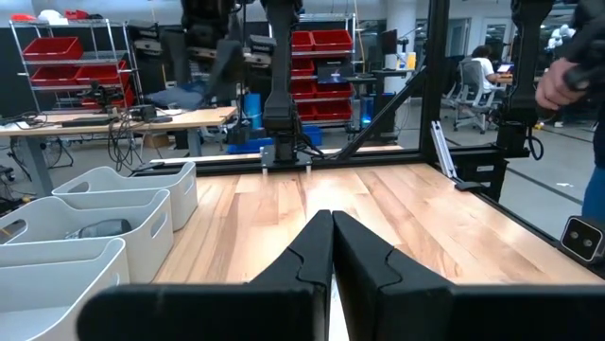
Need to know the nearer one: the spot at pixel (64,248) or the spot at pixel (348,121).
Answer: the spot at pixel (64,248)
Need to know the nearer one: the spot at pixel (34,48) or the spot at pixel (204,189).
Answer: the spot at pixel (204,189)
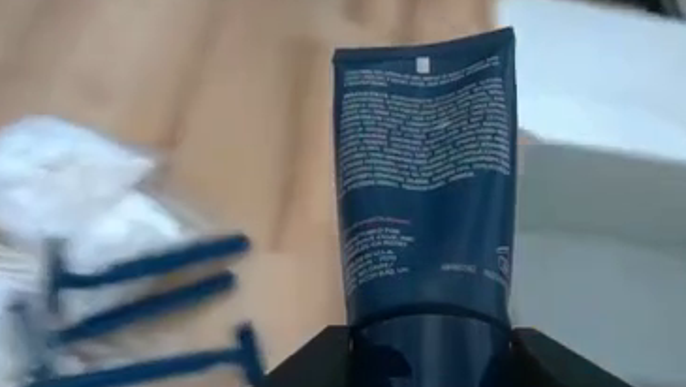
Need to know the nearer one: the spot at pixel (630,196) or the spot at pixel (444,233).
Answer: the spot at pixel (444,233)
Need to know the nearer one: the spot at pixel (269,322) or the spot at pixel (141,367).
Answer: the spot at pixel (141,367)
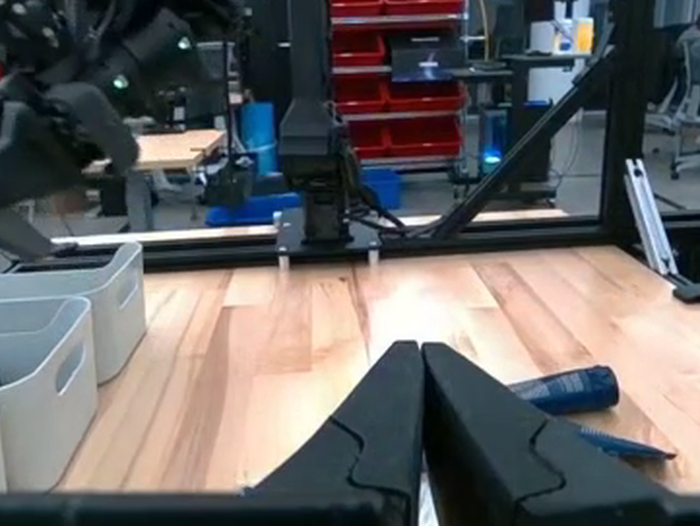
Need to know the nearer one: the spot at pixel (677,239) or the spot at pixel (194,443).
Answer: the spot at pixel (194,443)
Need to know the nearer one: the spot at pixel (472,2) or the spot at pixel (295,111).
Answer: the spot at pixel (295,111)
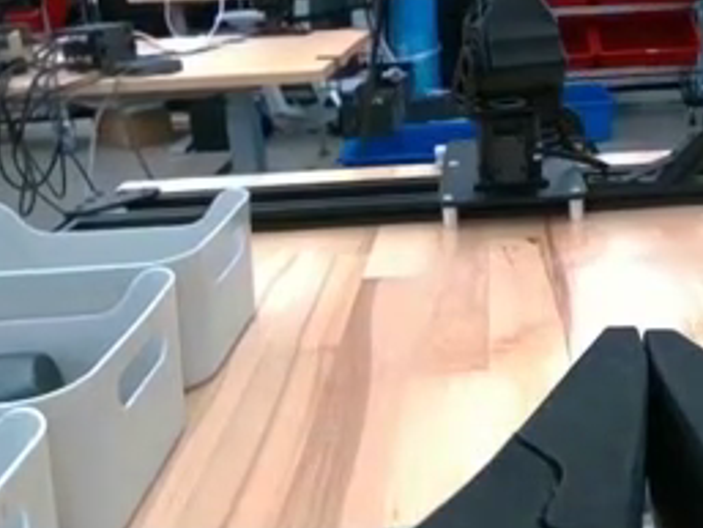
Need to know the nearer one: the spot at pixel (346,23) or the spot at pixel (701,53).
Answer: the spot at pixel (346,23)
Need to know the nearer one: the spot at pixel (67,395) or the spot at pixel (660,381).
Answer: the spot at pixel (660,381)
